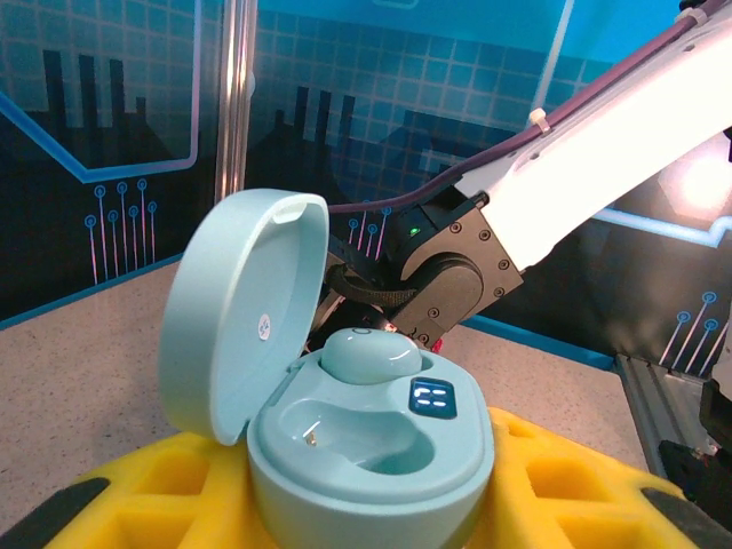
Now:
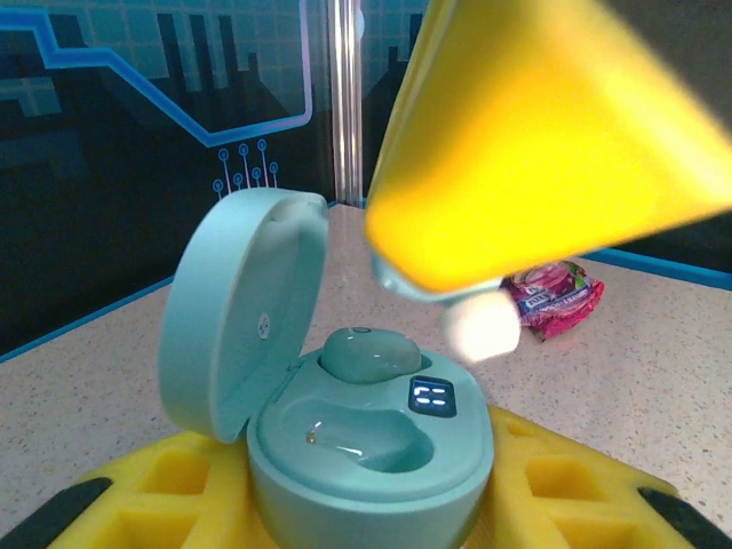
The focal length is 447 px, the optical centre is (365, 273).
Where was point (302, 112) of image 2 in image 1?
[187, 156]
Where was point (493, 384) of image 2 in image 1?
hidden
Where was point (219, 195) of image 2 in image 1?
[90, 230]
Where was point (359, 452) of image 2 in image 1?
moved
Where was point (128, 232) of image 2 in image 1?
out of view
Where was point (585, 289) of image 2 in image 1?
hidden
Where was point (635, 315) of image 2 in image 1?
[463, 366]
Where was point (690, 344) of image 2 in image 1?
[499, 391]
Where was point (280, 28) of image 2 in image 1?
[172, 77]
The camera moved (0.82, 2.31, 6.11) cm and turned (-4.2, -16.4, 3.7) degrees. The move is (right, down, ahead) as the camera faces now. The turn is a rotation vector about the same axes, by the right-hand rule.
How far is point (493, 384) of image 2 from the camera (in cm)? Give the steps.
Same point in image 1: hidden, so can't triangulate
Depth: about 38.4 cm
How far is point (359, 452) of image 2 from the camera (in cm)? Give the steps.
Same point in image 1: it moved, so can't triangulate
Depth: about 6.6 cm
